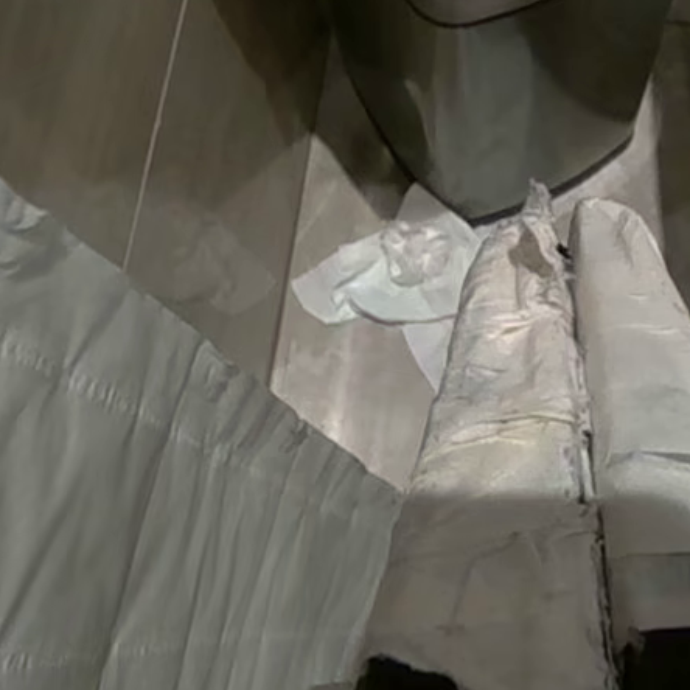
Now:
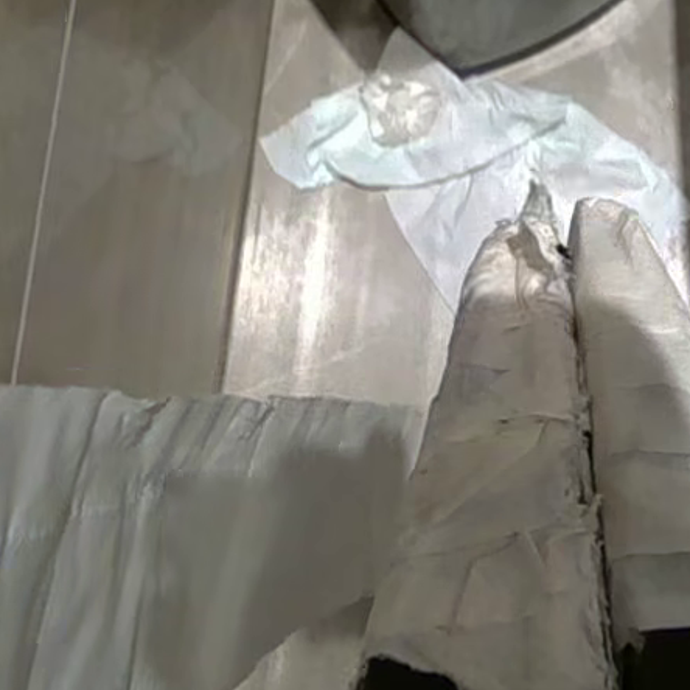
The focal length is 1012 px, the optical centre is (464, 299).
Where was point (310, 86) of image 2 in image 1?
[336, 235]
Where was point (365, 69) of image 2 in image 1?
[386, 219]
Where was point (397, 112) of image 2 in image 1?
[413, 255]
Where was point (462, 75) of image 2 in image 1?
[471, 223]
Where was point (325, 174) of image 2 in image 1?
[349, 311]
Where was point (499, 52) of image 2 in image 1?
[504, 204]
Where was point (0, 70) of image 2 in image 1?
[97, 182]
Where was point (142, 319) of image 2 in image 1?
hidden
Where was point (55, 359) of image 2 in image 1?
hidden
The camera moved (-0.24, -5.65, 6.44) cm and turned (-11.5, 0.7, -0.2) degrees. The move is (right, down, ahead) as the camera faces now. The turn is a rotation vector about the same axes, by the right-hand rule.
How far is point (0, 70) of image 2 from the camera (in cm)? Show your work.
Same point in image 1: (97, 182)
Lens distortion: small
Without the rotation = (97, 182) rotated by (11.5, -0.7, 0.2) degrees = (67, -34)
Shift in y = -34 - 70 = -104 px
Pixels from centre = -34 - 299 = -333 px
Depth = (focal length * move down - pixels from centre * move ahead) / shift = (1012 * (-5.65) - (-333) * 6.44) / (-104) = (-5717.8 - (-2144.52)) / (-104) = -3573.28 / (-104) = 34.4 cm
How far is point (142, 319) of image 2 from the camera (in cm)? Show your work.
Same point in image 1: hidden, so can't triangulate
Depth: about 52.1 cm
